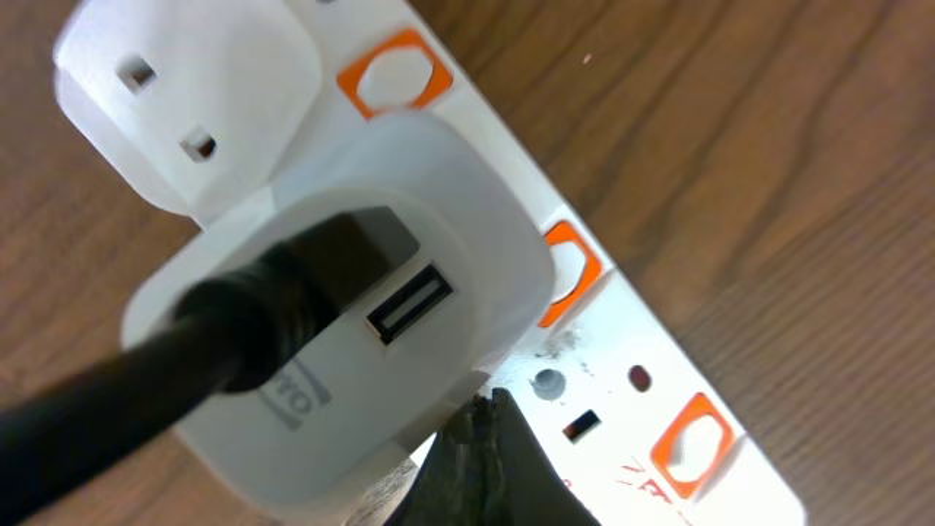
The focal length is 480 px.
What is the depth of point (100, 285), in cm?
12.7
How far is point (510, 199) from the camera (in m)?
0.07
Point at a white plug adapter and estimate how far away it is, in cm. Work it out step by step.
Pixel: (190, 73)
Endpoints: (63, 109), (308, 109)
Span in the image = 308 - 63 = 245 px
Actual span ≈ 4.8 cm
Depth = focal length * actual span / span in the image = 480 * 4.8 / 245 = 9.4 cm
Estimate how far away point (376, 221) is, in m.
0.06
